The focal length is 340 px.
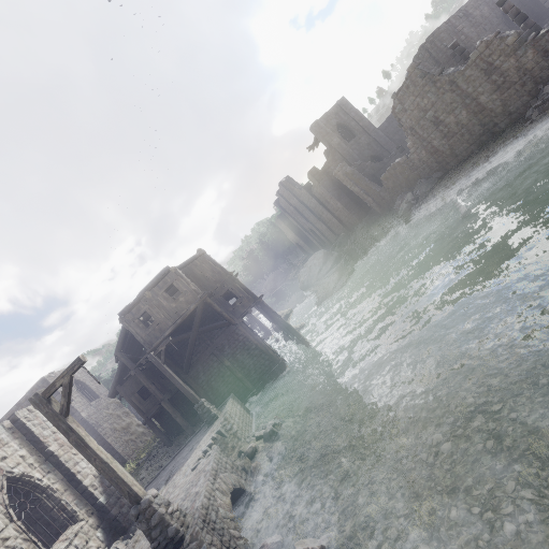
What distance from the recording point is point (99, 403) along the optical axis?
3294cm

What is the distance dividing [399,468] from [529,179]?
45.4ft

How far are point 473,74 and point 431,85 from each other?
2.80 m

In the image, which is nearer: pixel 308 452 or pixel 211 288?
pixel 308 452

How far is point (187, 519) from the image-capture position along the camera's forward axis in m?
8.36

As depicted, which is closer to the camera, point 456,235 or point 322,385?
point 322,385

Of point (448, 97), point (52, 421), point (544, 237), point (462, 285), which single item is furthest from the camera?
point (448, 97)

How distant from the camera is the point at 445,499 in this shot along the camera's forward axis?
5.70m

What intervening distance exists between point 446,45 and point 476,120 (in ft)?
40.8

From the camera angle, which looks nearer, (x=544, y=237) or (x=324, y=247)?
(x=544, y=237)

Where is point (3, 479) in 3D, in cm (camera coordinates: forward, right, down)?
(1200, -938, 710)

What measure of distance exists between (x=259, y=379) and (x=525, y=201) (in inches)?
714

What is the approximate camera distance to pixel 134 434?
109ft

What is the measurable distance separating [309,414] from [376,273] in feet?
48.4

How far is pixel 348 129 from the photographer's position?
44031 millimetres

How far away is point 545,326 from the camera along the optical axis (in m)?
7.05

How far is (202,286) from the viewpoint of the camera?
81.0 feet

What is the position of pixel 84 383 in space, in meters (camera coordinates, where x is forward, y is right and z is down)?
(33.62, -18.51, 10.56)

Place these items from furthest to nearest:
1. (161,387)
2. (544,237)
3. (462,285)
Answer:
(161,387) > (462,285) > (544,237)

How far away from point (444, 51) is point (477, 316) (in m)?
30.4

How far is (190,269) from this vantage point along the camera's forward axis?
981 inches

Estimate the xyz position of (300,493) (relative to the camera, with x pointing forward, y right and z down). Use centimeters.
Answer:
(909, 68, 576)

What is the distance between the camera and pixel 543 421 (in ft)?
18.0
